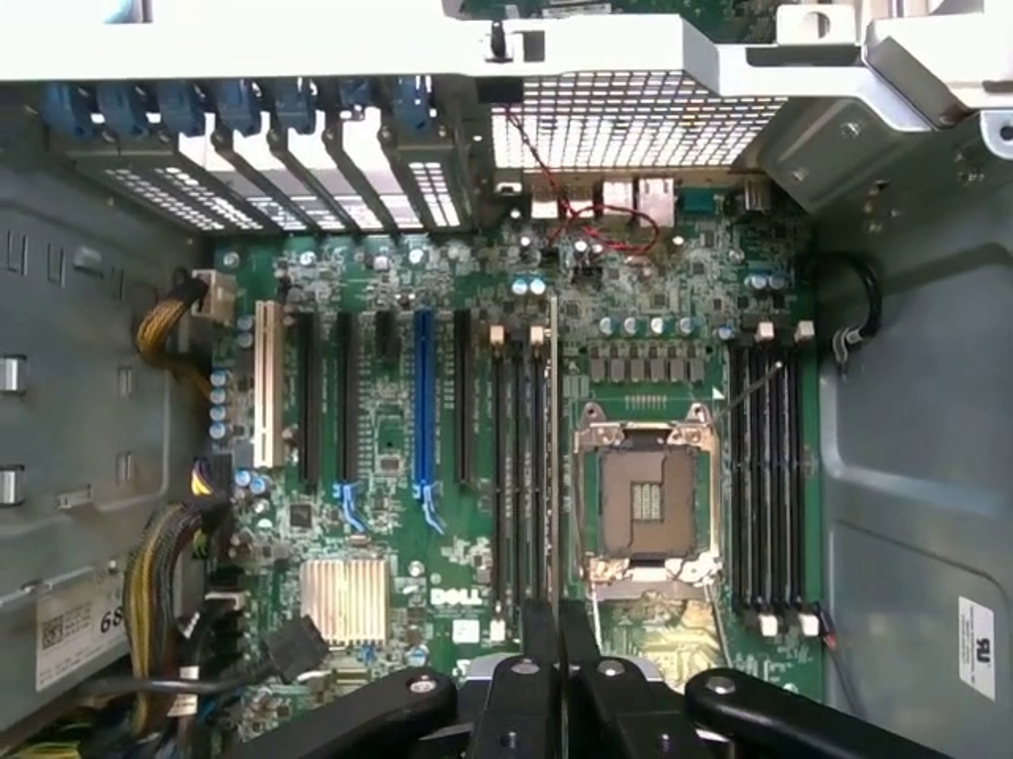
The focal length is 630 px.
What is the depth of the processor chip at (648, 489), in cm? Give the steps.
Real span ~ 5.7 cm
Opposite edges: (648, 451), (648, 560)
Apparent span = 560 - 451 = 109 px
Depth = focal length * real span / apparent span = 630 * 5.7 / 109 = 32.9 cm
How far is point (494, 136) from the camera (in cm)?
26.2
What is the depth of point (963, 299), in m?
0.219
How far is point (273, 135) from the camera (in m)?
0.223
